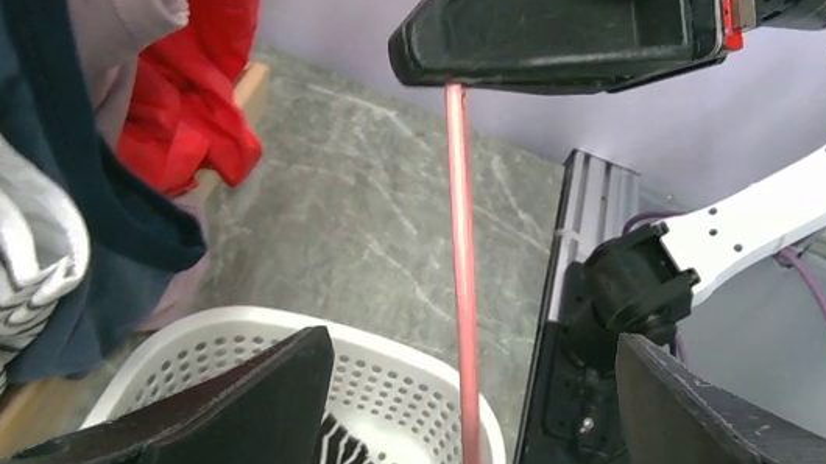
### If I poke the navy cloth located at (144, 239) on its left side, will it slide toward the centre of the photo?
A. yes B. no
A

### Which side edge, right or left, would the navy cloth located at (144, 239) leave the frame through if it took the shortest horizontal path out?
A. left B. right
A

